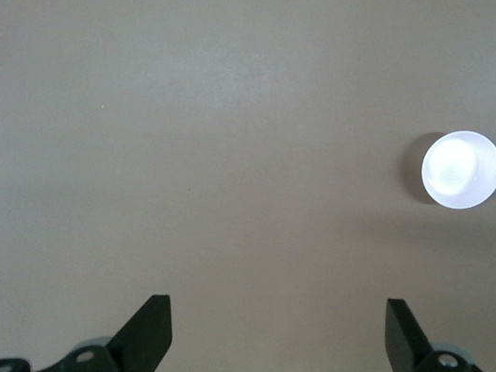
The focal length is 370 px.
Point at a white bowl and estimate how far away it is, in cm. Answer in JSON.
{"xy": [463, 162], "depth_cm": 59.5}
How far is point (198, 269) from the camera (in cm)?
66.7
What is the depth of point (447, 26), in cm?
56.8
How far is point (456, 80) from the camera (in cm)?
57.9
